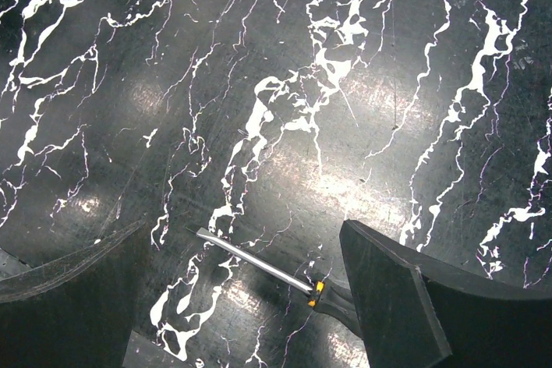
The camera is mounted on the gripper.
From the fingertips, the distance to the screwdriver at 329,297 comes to 4.1 inches.
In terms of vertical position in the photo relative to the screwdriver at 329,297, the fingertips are further up.
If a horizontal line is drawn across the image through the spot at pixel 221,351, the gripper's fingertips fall above it.
